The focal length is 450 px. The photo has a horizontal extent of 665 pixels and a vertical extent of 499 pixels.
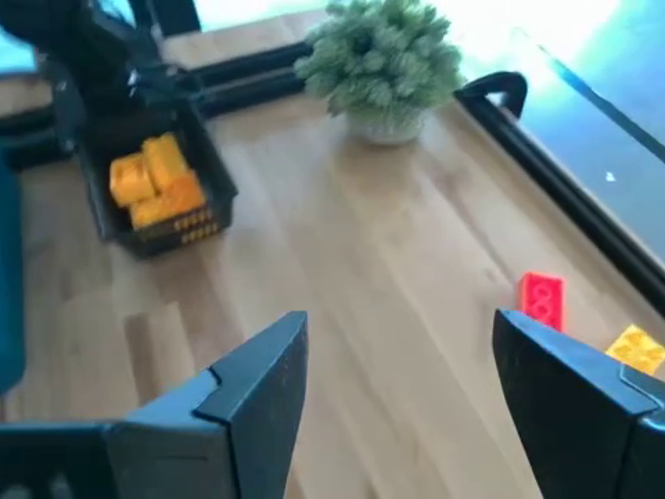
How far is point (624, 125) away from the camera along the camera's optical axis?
5.858ft

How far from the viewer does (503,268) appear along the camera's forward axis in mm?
395

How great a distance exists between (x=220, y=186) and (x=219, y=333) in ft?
0.43

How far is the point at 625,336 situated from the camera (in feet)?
1.09

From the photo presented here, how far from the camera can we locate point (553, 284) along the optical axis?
35.9 cm

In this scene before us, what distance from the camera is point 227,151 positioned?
49.7 cm

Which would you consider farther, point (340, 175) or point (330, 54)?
point (340, 175)

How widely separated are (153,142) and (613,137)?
1.87 meters

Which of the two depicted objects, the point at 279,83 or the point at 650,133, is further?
the point at 650,133

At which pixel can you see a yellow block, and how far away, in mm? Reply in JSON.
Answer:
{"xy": [636, 345], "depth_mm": 327}

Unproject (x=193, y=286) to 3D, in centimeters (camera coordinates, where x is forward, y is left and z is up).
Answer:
(39.8, 11.9, -3.2)

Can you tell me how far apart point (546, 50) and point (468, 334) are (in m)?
2.24

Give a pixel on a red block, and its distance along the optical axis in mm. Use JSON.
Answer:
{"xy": [541, 300], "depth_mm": 353}

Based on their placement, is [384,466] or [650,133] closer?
[384,466]

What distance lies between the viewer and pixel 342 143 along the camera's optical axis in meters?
0.50

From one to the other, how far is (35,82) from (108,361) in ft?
1.34

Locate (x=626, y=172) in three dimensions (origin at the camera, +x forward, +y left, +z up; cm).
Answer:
(163.0, -112.2, 29.3)

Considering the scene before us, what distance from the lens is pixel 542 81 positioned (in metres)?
1.97

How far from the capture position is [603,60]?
2.06m
